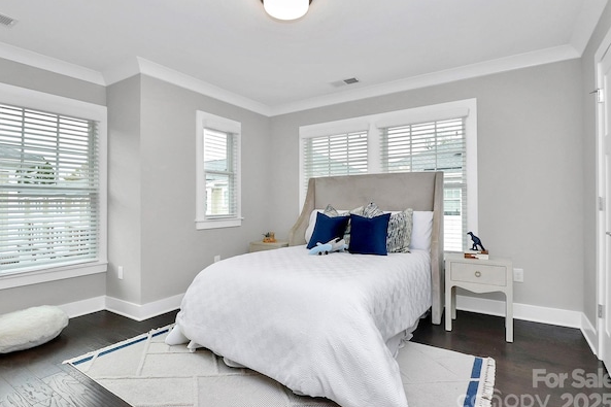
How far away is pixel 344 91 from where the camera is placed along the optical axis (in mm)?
4189

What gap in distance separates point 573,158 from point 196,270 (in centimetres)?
389

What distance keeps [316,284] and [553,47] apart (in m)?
3.02

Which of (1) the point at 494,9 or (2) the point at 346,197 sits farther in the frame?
(2) the point at 346,197

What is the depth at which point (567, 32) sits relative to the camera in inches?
108

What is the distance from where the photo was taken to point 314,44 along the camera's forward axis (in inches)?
118

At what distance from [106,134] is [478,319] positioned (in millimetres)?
4218

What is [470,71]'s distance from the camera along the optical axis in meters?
3.44

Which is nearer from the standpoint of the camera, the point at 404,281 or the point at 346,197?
the point at 404,281

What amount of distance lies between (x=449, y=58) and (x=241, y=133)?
2578 millimetres

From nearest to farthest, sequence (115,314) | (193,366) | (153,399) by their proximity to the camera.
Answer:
(153,399)
(193,366)
(115,314)

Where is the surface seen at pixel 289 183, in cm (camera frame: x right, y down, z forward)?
(-23, -28, 478)

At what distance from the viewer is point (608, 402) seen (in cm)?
181

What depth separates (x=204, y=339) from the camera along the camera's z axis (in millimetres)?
2305

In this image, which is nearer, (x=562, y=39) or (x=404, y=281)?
(x=404, y=281)

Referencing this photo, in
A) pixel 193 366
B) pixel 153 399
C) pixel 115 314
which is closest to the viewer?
pixel 153 399

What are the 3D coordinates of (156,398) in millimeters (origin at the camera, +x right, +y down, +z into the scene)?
(-840, 1096, 1886)

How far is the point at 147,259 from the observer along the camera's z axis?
132 inches

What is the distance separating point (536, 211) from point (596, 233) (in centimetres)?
68

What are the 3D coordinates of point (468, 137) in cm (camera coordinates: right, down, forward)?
(168, -68, 346)

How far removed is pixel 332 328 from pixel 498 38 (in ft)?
9.11

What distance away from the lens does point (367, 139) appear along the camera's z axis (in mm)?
4128

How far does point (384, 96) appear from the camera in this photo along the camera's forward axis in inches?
157
